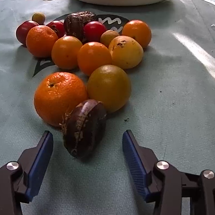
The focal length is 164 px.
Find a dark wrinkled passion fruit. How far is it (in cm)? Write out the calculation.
Location: (85, 129)
Endpoints: (70, 154), (96, 100)
Size in the image = sqrt((96 - 70)^2 + (154 - 100)^2) = 60 px
Real size: about 3.9 cm
Distance = focal length * real size / size in the image = 164 * 3.9 / 60 = 10.7 cm
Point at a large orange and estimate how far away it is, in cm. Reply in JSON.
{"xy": [60, 98], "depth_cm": 11.9}
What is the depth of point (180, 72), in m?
0.158
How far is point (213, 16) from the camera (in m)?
0.230
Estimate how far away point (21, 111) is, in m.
0.158
